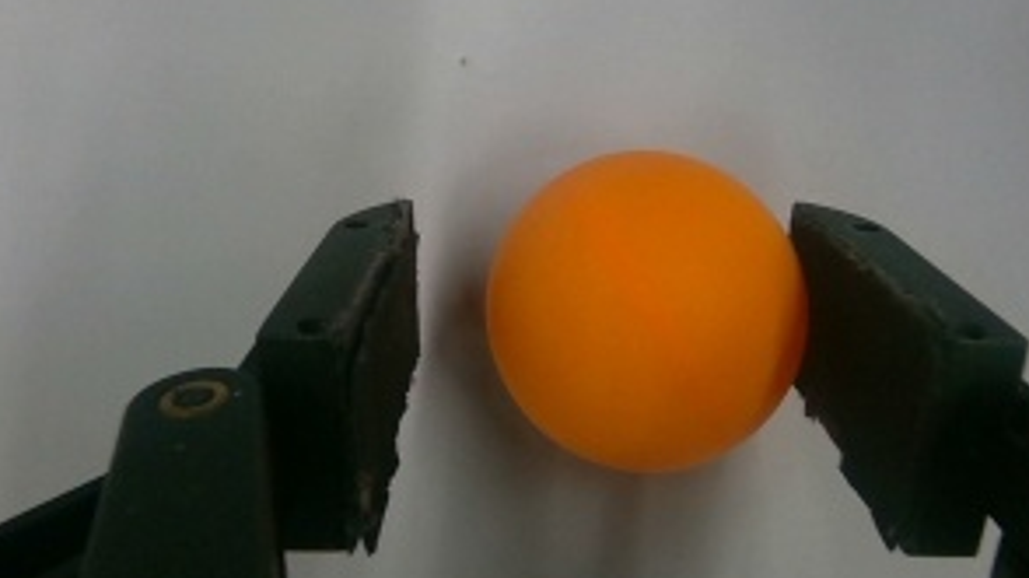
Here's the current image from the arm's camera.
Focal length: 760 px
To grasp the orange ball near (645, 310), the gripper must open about 0.034 meters.
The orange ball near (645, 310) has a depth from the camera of 0.087 meters.
